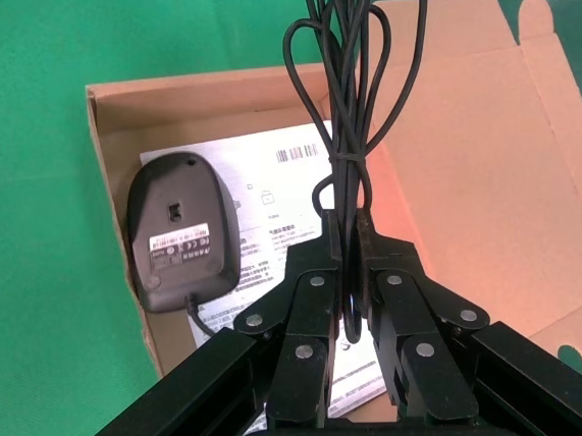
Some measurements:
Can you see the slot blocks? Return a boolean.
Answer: False
What is the Euclidean distance between the point at (18, 285) and the box wall at (102, 173)? Tell me briefly.
Answer: Around 3.0 inches, point to point.
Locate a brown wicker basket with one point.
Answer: I can't tell, because I don't see any brown wicker basket.
How far back from the lens is the point at (261, 332)? Tell me briefly.
Answer: The point at (261, 332) sits about 3.9 inches away.
